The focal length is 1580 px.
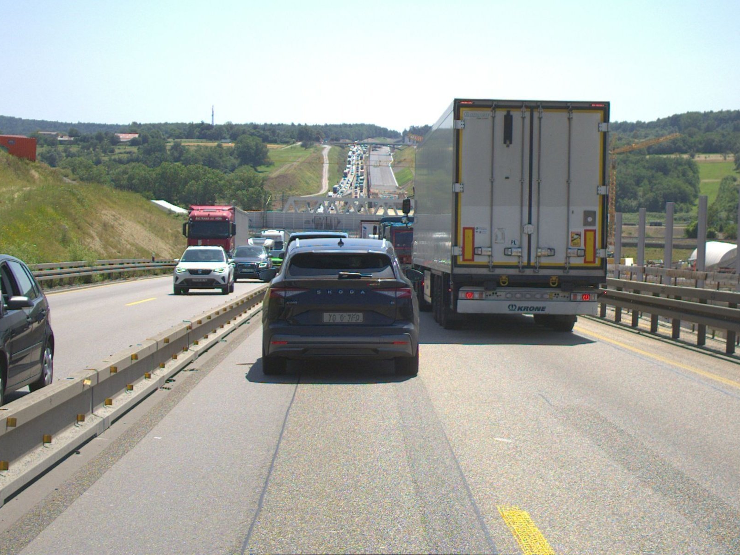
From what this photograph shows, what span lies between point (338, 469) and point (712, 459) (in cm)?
280

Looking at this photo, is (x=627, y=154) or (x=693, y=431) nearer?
(x=693, y=431)

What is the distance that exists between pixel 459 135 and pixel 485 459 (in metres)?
17.6

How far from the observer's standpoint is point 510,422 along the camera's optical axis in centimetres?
1383

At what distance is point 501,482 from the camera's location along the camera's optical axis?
10347 mm

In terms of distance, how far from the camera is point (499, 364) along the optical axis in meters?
20.5

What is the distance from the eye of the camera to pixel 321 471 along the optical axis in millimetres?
10773

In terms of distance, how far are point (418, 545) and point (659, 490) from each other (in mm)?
2505

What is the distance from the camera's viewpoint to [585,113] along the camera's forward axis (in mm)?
25914

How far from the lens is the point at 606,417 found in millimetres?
14322

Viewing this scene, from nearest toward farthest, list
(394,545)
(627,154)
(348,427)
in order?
(394,545) → (348,427) → (627,154)

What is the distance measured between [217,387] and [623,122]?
37.0ft

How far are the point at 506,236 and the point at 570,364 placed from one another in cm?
595

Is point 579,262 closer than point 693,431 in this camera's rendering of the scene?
No

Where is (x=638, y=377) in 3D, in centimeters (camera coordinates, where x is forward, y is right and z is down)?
(1888, 319, 118)

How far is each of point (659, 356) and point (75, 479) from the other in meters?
13.4

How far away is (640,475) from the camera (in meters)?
10.8

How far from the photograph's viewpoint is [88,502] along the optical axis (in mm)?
9485

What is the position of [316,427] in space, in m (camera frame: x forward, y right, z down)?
(13.30, -0.45, 1.25)

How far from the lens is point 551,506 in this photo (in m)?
9.43

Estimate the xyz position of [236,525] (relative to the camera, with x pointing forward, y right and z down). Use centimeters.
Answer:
(869, -73, 135)

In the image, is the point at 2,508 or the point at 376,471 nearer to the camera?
the point at 2,508

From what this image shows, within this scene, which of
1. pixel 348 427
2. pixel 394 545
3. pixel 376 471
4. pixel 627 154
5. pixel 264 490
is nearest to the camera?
pixel 394 545
